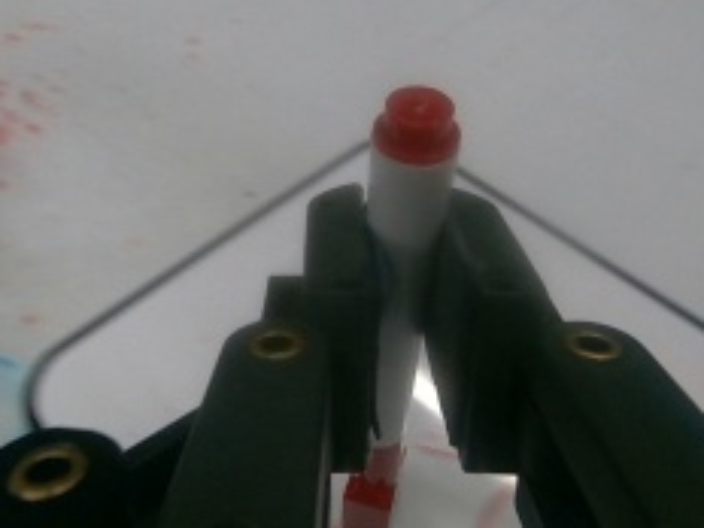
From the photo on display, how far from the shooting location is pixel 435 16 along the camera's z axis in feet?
1.007

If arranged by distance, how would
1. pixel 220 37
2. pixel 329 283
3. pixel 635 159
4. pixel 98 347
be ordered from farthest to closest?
pixel 220 37, pixel 635 159, pixel 98 347, pixel 329 283

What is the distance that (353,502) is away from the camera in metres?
0.143

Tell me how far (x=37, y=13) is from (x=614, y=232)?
0.287 m

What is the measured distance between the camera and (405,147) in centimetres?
8.3

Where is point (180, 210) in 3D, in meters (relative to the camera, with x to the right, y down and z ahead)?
(-0.061, -0.019, 0.235)

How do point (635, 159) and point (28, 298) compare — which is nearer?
point (28, 298)

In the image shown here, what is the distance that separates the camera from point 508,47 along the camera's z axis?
0.953 ft

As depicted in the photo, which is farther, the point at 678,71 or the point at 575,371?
the point at 678,71

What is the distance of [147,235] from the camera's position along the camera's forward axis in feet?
0.750

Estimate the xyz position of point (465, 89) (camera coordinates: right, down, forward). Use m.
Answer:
(0.048, -0.073, 0.273)

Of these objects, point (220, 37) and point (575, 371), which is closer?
point (575, 371)

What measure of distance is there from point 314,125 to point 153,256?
84 mm

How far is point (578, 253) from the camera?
0.215 m

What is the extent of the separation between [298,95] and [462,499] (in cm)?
17.4

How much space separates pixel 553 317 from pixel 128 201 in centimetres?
19.4

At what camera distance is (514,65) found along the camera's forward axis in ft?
0.925

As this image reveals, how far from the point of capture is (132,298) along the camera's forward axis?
212 mm

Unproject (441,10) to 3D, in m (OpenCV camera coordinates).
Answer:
(0.043, -0.122, 0.310)

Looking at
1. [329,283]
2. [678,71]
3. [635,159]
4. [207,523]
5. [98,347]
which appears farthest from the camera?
[678,71]

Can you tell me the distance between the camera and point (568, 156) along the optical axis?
0.247 meters

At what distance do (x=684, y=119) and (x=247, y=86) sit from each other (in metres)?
0.178

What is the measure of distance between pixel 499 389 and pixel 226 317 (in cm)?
13.5
